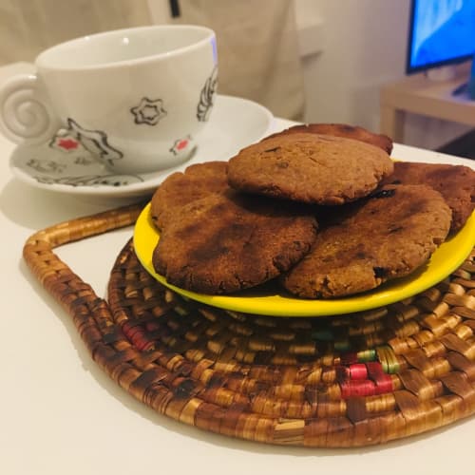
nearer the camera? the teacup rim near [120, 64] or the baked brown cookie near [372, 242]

The baked brown cookie.

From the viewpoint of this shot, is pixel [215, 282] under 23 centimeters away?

Nope.

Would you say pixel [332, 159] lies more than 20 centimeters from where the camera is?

Yep.

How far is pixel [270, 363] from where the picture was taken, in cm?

32.5 centimeters.

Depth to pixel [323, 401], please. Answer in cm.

30.4 centimeters.

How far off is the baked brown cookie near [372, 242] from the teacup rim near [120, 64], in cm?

16.6 centimeters.

